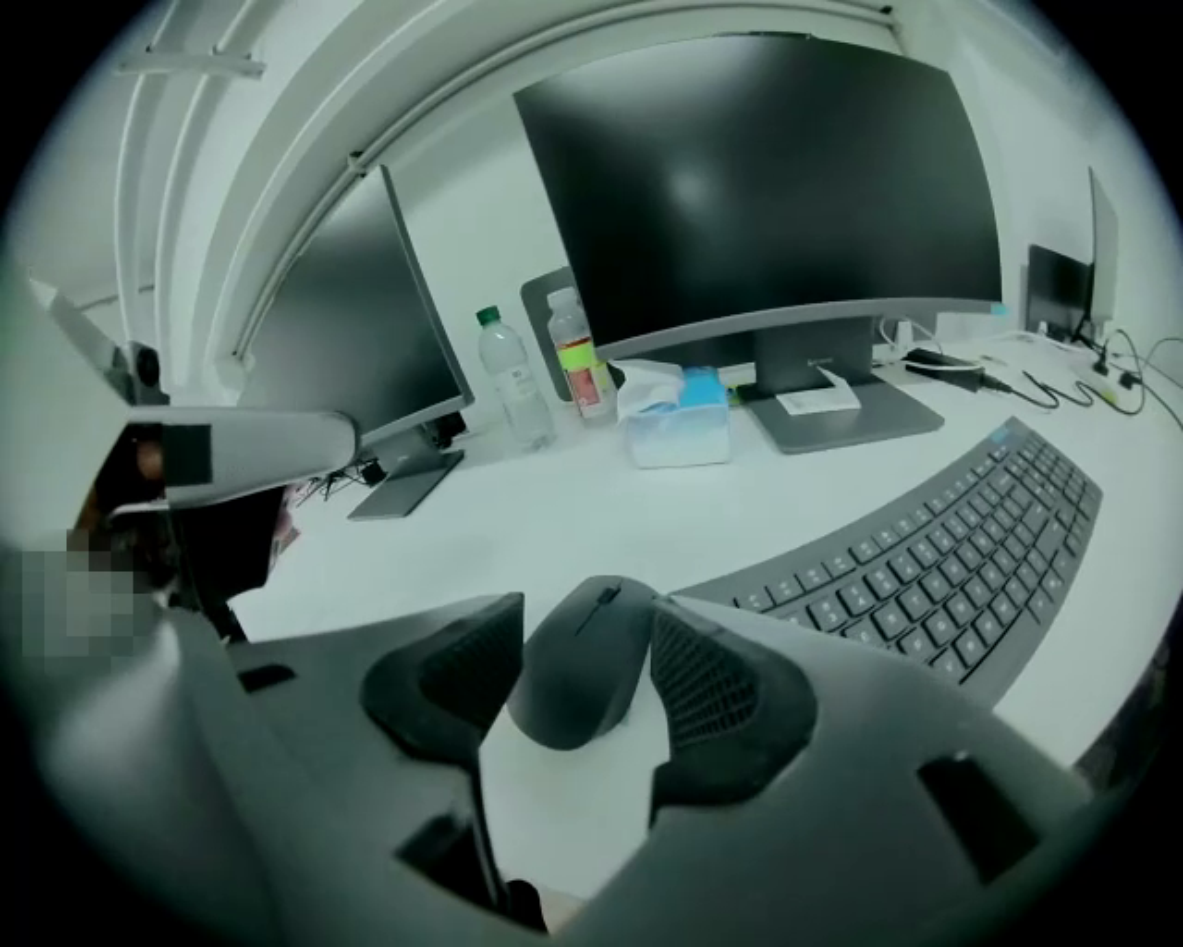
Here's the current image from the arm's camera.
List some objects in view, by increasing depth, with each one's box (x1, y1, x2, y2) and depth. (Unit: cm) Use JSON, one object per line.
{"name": "black computer mouse", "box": [508, 577, 656, 749], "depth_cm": 12.2}
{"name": "blue tissue pack", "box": [625, 368, 730, 468], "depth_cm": 25.5}
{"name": "clear plastic bottle", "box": [477, 307, 555, 451], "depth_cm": 35.5}
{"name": "clear plastic bottle", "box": [547, 287, 616, 425], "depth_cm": 39.4}

